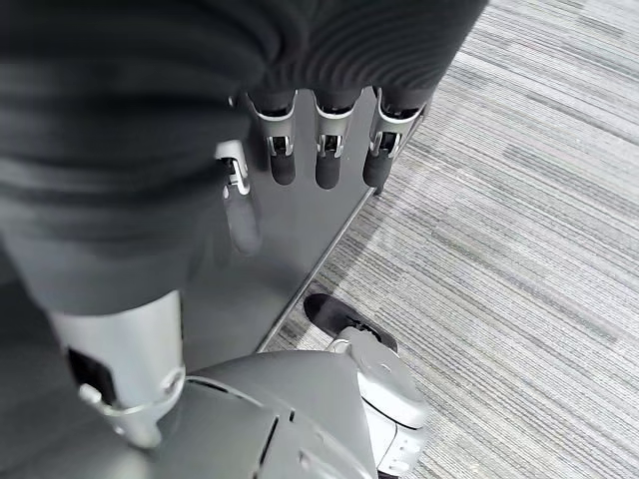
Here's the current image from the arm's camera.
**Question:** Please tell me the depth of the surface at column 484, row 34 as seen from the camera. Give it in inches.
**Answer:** ~26.1 inches.

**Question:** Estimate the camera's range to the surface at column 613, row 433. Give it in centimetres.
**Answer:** ~47.8 centimetres.

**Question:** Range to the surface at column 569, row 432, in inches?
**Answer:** ~19.3 inches.

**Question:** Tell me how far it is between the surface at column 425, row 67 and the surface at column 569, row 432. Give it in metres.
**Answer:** ~0.651 metres.

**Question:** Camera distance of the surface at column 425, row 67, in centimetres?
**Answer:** ~8.1 centimetres.

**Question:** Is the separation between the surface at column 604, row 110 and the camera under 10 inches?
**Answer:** No.

